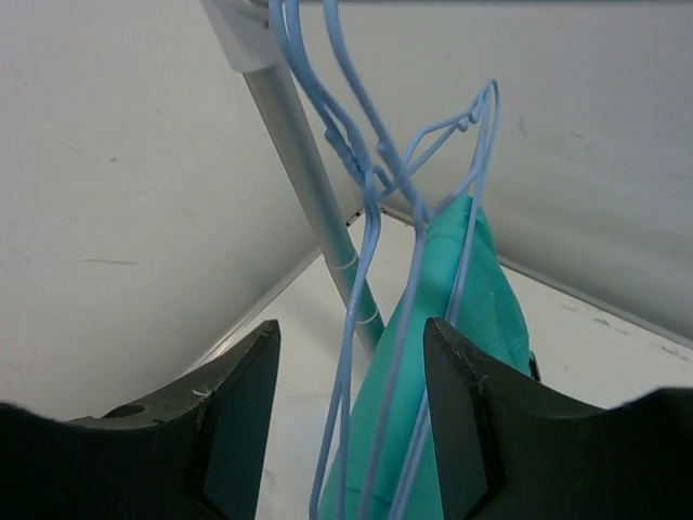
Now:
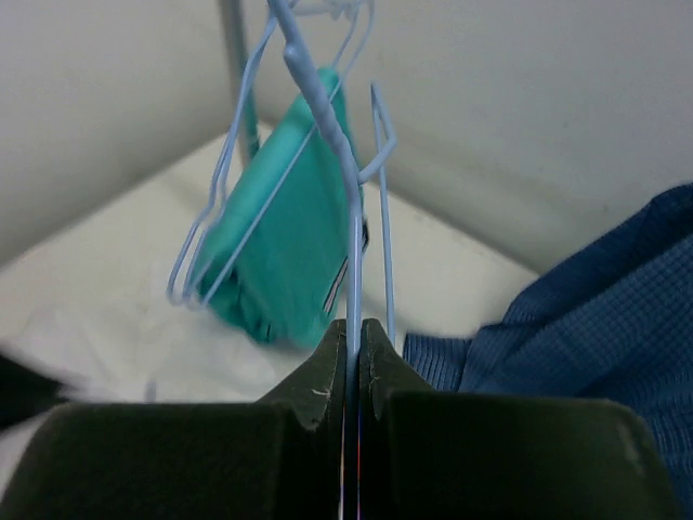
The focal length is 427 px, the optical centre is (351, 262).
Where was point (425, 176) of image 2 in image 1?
[602, 259]
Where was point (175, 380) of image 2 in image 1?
out of view
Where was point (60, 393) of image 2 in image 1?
out of view
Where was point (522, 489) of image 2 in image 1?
on the gripper
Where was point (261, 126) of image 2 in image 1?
[381, 214]
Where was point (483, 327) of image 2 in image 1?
out of view
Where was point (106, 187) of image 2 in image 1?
[233, 306]
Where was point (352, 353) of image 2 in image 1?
on the gripper
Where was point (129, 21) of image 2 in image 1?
[233, 143]
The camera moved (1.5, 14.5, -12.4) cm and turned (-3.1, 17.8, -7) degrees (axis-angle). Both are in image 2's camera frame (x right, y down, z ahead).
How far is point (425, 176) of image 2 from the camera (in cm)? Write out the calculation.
Same point in image 1: (602, 259)
Lens distortion: small
Without the rotation = (602, 259) rotated by (3.1, -17.8, 7) degrees = (447, 257)
Parallax in y = 257 - 176 = 81 px
Pixels from centre = 257 - 262 = -5 px
Depth = (focal length · move down - pixels from centre · move ahead) / parallax = (427 · 14.5 - (-5) · (-12.4)) / 81 = (6191.5 - 62) / 81 = 6129.5 / 81 = 75.7 cm
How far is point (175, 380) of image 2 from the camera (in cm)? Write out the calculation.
Same point in image 1: out of view, so can't triangulate
Estimated depth ≈ 53.3 cm
